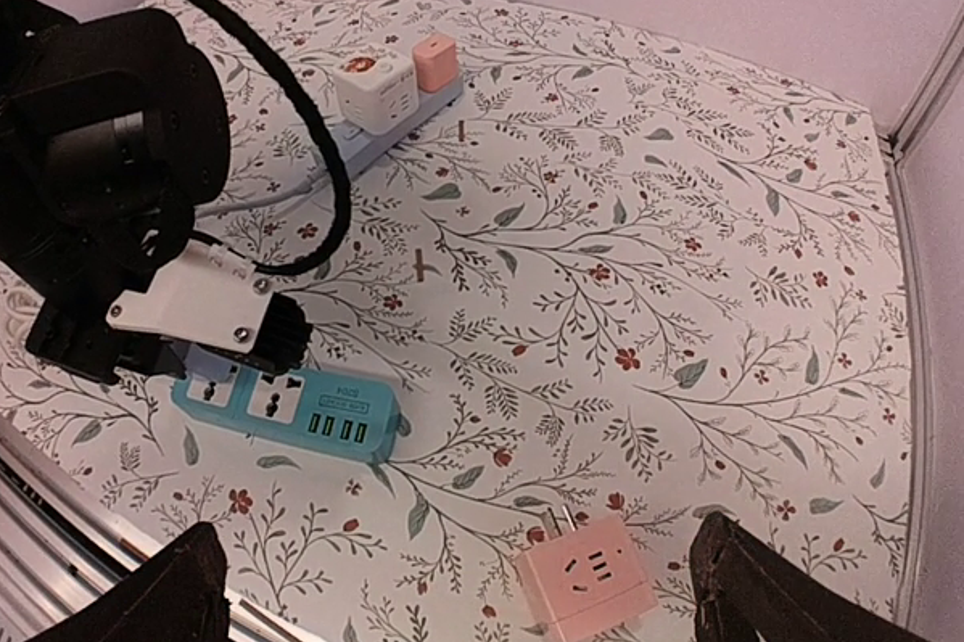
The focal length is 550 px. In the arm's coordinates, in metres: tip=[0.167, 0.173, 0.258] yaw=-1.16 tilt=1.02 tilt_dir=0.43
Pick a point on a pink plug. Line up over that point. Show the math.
Pink plug: at (583, 576)
Where the gripper would land: (476, 585)
Offset right in the picture ≈ 0.056 m
Offset up in the picture ≈ -0.002 m
Picture right, in the arm's axes = (cos(yaw), sin(yaw)) = (cos(-1.16), sin(-1.16)) = (0.399, -0.917)
Picture up, in the arm's axes = (-sin(yaw), cos(yaw)) = (0.917, 0.399)
Move = offset right * picture right + offset up * picture up = 0.056 * (0.399, -0.917) + (-0.002) * (0.917, 0.399) = (0.021, -0.052) m
New position = tip + move = (0.167, 0.173) + (0.021, -0.052) = (0.188, 0.121) m
Length of the move = sqrt(0.021^2 + (-0.052)^2) = 0.056 m
Lined up before the move (within 0.02 m)? 0.056 >= 0.02, so no
